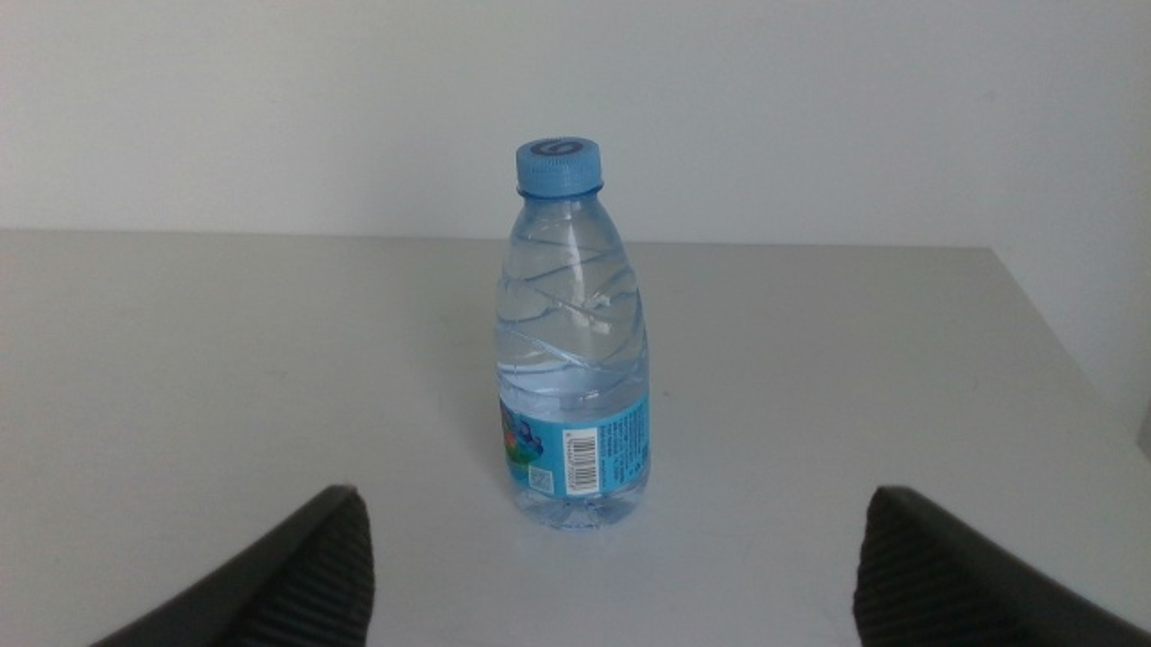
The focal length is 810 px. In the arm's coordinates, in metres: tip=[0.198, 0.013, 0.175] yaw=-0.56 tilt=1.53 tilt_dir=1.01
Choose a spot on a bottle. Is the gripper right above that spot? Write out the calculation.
Bottle: at (572, 342)
Where the gripper would land: below the picture
Offset right in the picture ~ -0.010 m
Offset up in the picture ~ 0.193 m
Picture right, in the arm's axes = (cos(yaw), sin(yaw)) = (cos(-0.56), sin(-0.56)) = (0.847, -0.531)
Picture up, in the arm's axes = (-sin(yaw), cos(yaw)) = (0.531, 0.847)
Move = offset right * picture right + offset up * picture up = -0.010 * (0.847, -0.531) + 0.193 * (0.531, 0.847) = (0.094, 0.169) m
Goal = tip + move = (0.198, 0.013) + (0.094, 0.169) = (0.292, 0.182) m
Distance to move = sqrt(0.094**2 + 0.169**2) = 0.193 m
Lined up (within 0.02 m)? 0.193 >= 0.02, so no
